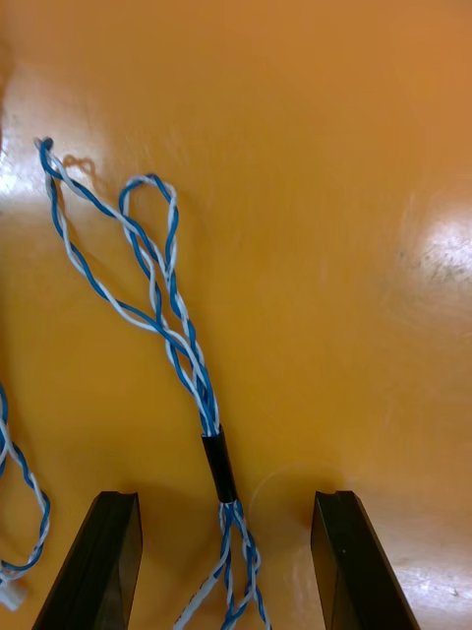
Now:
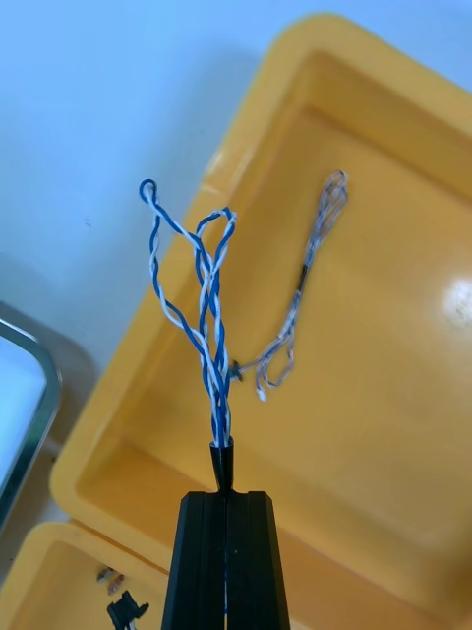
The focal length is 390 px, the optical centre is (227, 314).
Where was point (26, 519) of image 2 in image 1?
out of view
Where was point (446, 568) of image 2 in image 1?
out of view
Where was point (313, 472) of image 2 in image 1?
out of view
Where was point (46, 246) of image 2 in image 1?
out of view
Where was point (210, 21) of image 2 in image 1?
out of view
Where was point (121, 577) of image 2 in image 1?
out of view
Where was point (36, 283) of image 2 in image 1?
out of view
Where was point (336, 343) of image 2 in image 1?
[130, 428]
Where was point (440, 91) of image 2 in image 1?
out of view
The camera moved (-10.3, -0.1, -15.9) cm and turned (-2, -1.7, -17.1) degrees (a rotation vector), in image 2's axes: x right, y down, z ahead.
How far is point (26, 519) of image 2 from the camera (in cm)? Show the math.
Match in image 1: out of view, so can't triangulate
Depth ≈ 32.2 cm
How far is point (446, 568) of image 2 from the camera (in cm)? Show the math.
Match in image 1: out of view, so can't triangulate
Depth ≈ 28.9 cm
